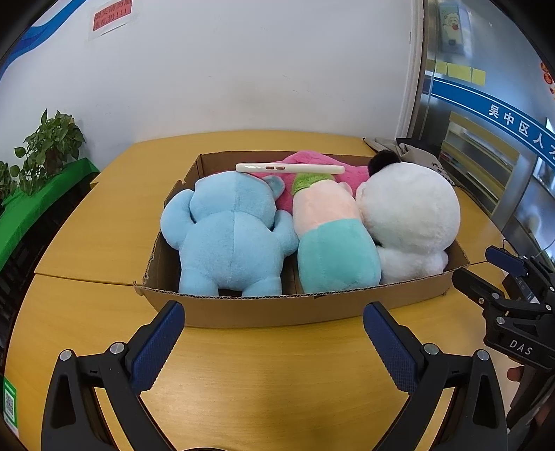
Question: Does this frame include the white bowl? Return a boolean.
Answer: False

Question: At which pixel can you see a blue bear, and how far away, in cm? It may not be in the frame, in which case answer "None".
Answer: (232, 232), 23 cm

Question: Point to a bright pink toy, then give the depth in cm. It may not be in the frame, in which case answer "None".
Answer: (313, 156), 36 cm

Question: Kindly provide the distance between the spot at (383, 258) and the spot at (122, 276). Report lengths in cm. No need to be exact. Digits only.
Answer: 40

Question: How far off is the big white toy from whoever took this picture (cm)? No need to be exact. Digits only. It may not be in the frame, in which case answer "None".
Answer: 22

